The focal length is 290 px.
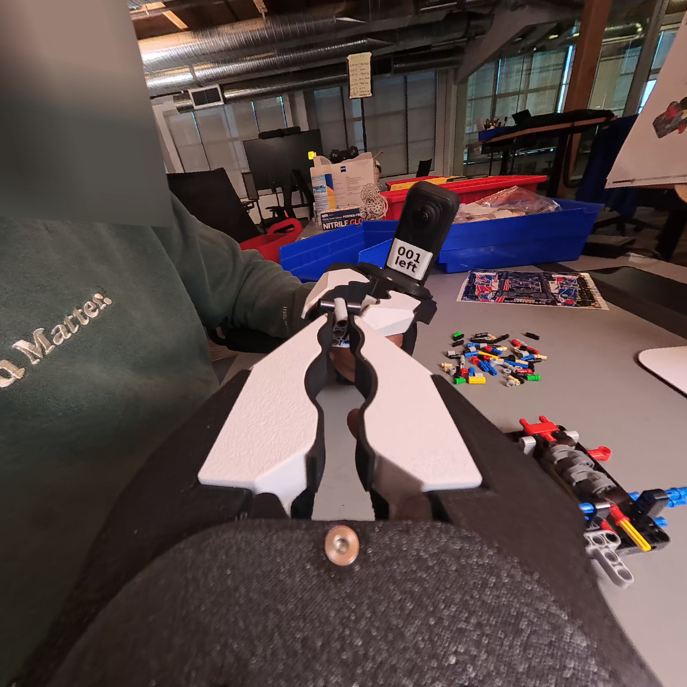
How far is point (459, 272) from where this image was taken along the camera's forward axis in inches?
24.24

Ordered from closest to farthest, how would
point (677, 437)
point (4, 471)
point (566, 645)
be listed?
1. point (566, 645)
2. point (4, 471)
3. point (677, 437)

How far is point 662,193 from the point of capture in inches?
63.05

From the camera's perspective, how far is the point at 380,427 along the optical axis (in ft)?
0.249

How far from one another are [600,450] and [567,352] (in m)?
0.157

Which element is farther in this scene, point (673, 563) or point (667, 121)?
point (667, 121)

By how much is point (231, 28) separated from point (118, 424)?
580.9 centimetres

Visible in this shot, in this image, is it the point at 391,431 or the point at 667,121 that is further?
the point at 667,121

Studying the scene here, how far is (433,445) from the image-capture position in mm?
72

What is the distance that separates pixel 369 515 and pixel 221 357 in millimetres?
326

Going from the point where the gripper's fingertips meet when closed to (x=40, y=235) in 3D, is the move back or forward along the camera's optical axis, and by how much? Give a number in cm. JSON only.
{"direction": "forward", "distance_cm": 4.2}

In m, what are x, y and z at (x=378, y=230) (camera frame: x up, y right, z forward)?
(0.288, 0.090, 0.734)

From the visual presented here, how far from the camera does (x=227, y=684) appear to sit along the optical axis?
37 mm

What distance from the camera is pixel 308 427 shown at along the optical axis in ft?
0.248

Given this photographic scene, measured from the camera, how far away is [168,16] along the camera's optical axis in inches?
139.30

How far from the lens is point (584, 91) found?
127.89 inches

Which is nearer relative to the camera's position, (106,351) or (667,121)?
(106,351)

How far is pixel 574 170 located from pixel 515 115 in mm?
1294

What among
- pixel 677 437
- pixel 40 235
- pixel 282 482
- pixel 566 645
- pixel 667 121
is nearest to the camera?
pixel 566 645

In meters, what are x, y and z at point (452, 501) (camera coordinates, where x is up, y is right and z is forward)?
(-0.033, 0.023, 0.060)

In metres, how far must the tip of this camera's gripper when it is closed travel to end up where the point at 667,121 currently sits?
0.442

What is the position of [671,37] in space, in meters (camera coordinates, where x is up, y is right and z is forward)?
(4.003, 4.293, 3.774)

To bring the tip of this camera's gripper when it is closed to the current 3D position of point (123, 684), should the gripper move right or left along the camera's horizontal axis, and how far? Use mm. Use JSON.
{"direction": "left", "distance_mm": 28}

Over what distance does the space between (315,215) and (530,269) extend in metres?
0.979

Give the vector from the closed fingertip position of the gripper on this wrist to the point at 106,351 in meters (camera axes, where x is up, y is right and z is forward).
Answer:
(-0.021, -0.176, 0.061)

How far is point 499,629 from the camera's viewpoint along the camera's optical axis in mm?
41

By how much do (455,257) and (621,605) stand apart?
555mm
